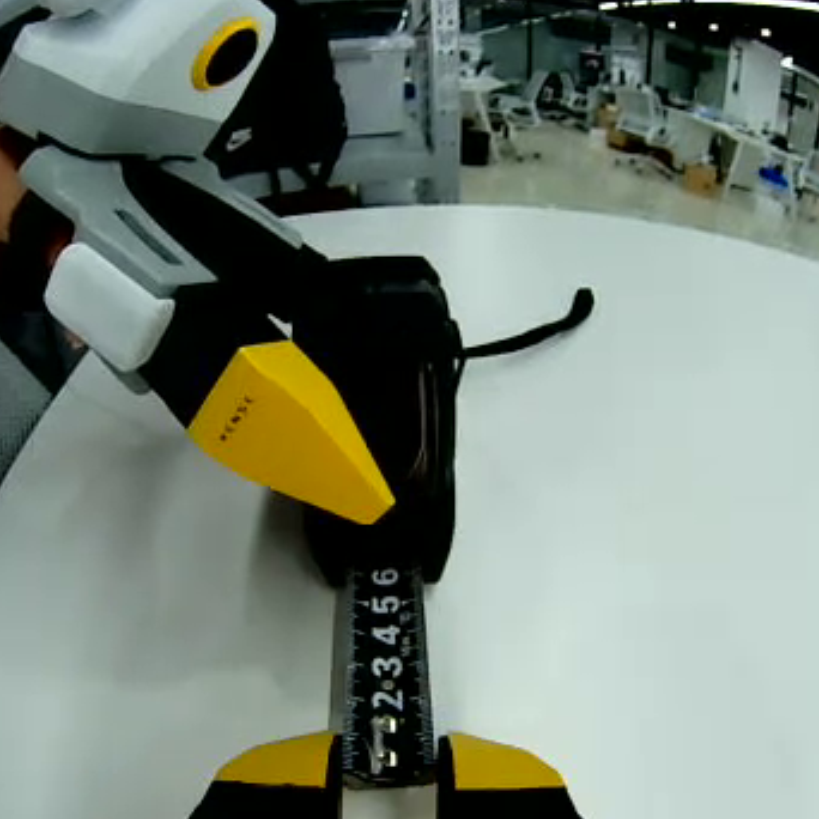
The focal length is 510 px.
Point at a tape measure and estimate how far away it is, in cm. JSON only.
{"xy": [389, 705], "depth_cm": 11.5}
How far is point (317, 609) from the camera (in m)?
0.164
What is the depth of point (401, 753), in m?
0.107
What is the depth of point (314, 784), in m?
0.079
